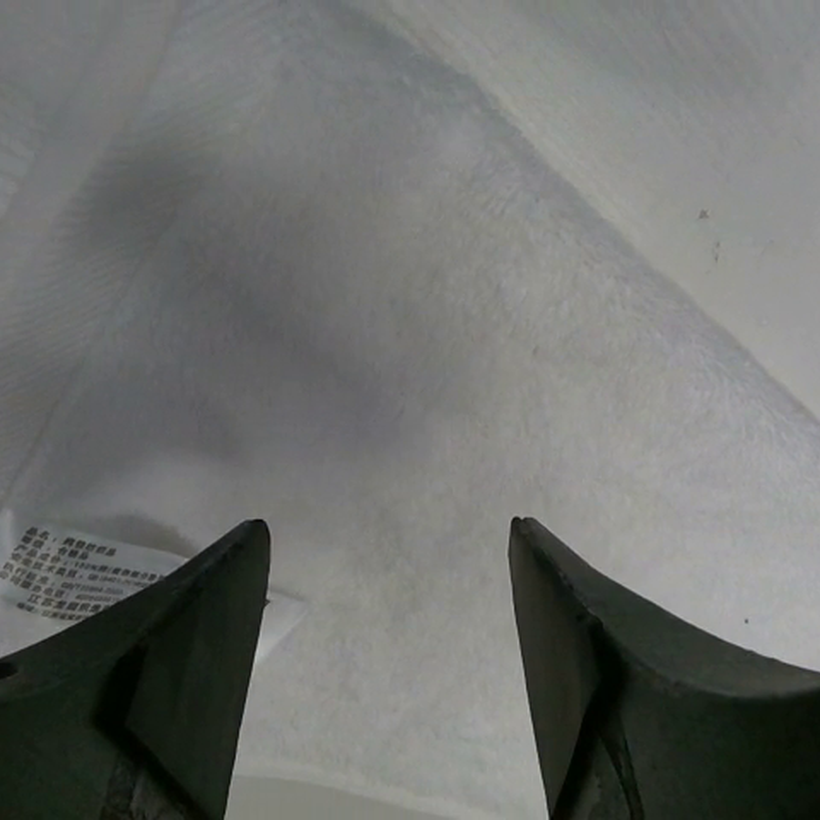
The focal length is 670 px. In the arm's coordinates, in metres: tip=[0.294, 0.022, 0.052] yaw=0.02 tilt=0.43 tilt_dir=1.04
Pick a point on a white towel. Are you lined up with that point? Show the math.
White towel: pixel (320, 308)
Spot straight below the gripper: (361, 437)
Gap right in the picture ≈ -0.009 m
Gap up in the picture ≈ 0.037 m
Picture right, in the arm's axes = (cos(yaw), sin(yaw)) = (cos(0.02), sin(0.02)) = (1.000, 0.020)
Picture up, in the arm's axes = (-sin(yaw), cos(yaw)) = (-0.020, 1.000)
Move = gap right × picture right + gap up × picture up = -0.009 × (1.000, 0.020) + 0.037 × (-0.020, 1.000) = (-0.010, 0.037) m
Goal = tip + move = (0.294, 0.022) + (-0.010, 0.037) = (0.284, 0.059) m
Distance to move = √((-0.010)² + 0.037²) = 0.038 m
Lined up (within 0.02 m)? 0.038 ≥ 0.02, so no
